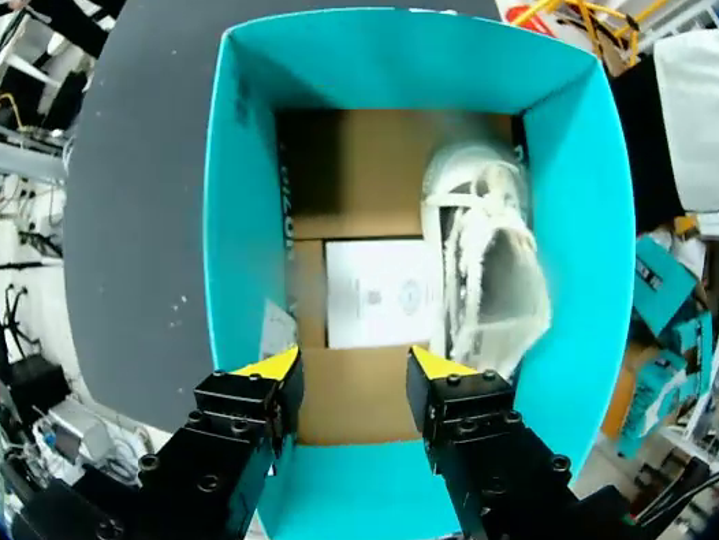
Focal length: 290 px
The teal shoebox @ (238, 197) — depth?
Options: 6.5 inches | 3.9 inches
6.5 inches
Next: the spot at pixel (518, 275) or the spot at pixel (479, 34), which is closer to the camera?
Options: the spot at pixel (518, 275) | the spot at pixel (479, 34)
the spot at pixel (479, 34)
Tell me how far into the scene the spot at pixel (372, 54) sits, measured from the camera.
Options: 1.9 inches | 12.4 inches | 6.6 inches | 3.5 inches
6.6 inches
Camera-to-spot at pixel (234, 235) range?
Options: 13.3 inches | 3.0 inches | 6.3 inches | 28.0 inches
6.3 inches
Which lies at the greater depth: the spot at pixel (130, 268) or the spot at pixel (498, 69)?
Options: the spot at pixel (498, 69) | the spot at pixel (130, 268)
the spot at pixel (130, 268)
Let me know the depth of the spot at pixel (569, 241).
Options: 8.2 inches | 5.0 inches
8.2 inches
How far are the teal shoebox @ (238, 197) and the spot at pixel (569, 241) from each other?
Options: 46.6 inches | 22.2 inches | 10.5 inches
10.5 inches
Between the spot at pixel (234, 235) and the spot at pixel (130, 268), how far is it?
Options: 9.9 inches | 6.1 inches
9.9 inches
